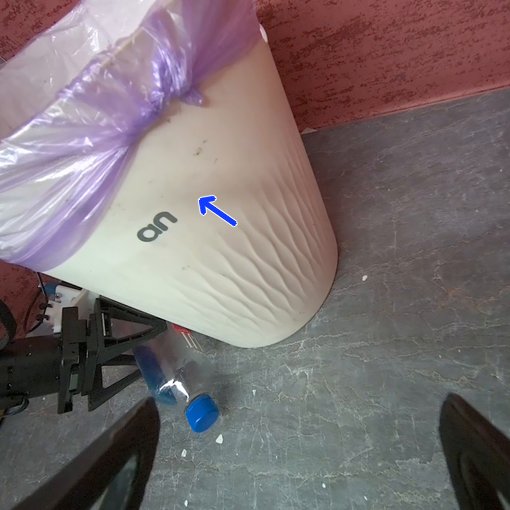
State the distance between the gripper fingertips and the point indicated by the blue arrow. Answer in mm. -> 120 mm.
